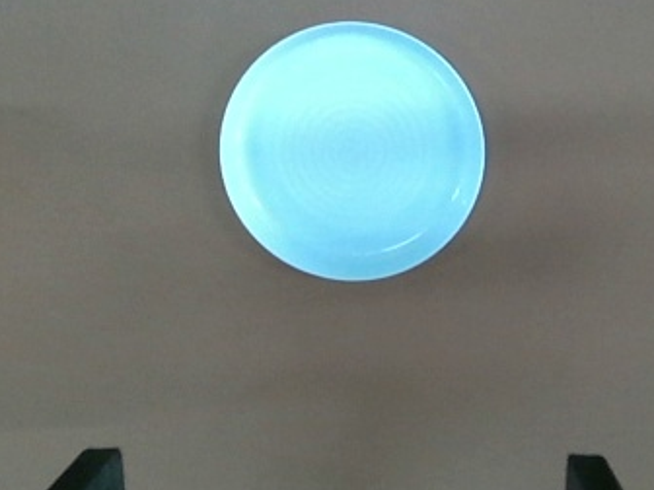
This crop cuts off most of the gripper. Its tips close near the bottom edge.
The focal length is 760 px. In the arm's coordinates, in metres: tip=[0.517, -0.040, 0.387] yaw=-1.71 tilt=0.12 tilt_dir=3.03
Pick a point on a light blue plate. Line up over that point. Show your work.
Light blue plate: pixel (351, 135)
Where the gripper would land: (378, 152)
Offset right in the image ≈ -0.019 m
Offset up in the image ≈ 0.013 m
Image right, in the arm's axes = (cos(yaw), sin(yaw)) = (cos(-1.71), sin(-1.71)) = (-0.139, -0.990)
Image up, in the arm's axes = (-sin(yaw), cos(yaw)) = (0.990, -0.139)
Move = offset right × image right + offset up × image up = -0.019 × (-0.139, -0.990) + 0.013 × (0.990, -0.139) = (0.016, 0.017) m
New position = tip + move = (0.517, -0.040) + (0.016, 0.017) = (0.533, -0.023) m
Distance to move = √(0.016² + 0.017²) = 0.023 m
Lined up to begin with (within 0.02 m)? 0.023 ≥ 0.02, so no
